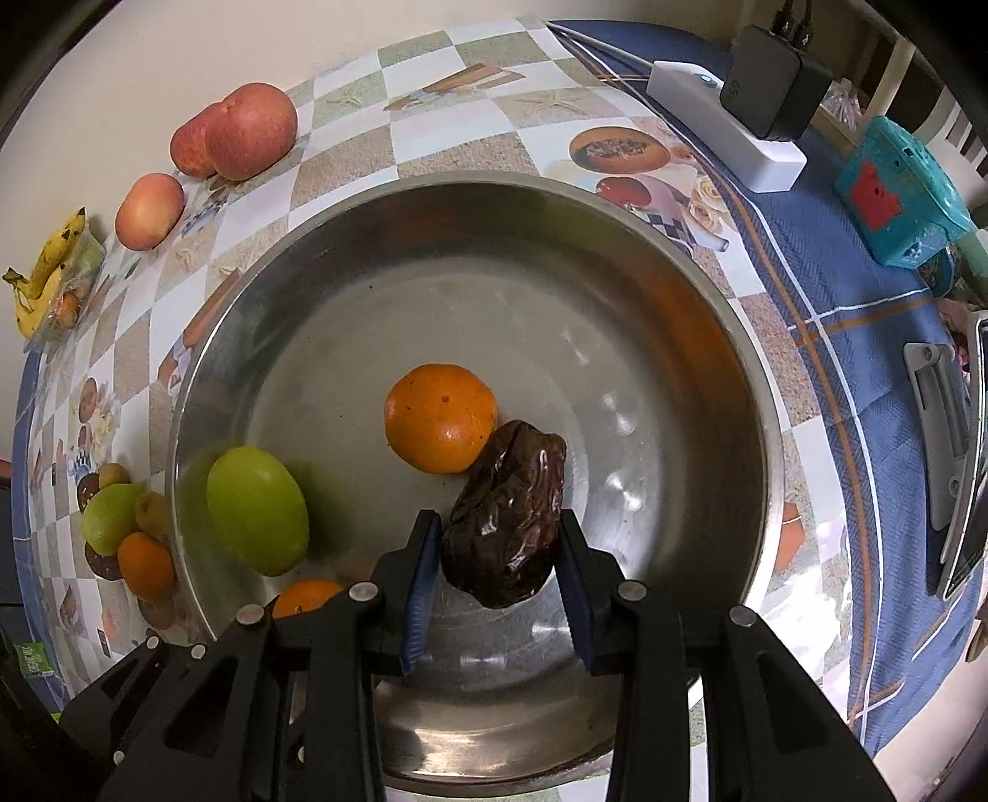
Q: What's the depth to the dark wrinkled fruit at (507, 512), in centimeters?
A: Around 10.0 cm
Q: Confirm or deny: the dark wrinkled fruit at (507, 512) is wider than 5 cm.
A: No
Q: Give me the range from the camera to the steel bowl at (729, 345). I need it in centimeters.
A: Around 10.2 cm
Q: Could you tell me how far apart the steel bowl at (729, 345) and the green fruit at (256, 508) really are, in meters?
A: Around 0.166 m
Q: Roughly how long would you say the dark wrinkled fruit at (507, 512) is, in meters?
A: Around 0.053 m
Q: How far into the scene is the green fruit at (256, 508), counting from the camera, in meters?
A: Around 0.110 m
